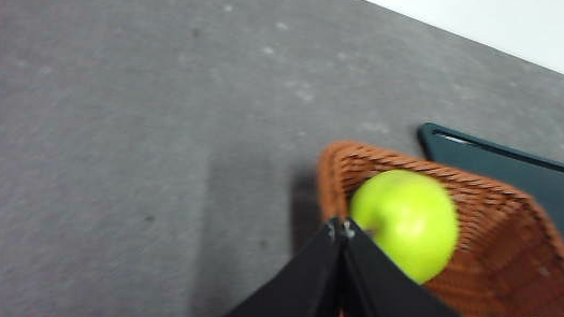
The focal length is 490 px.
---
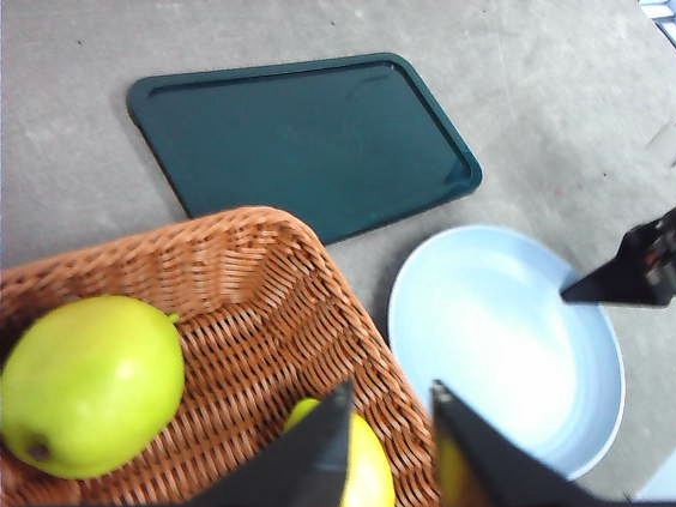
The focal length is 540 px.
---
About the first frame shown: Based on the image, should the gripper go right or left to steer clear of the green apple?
left
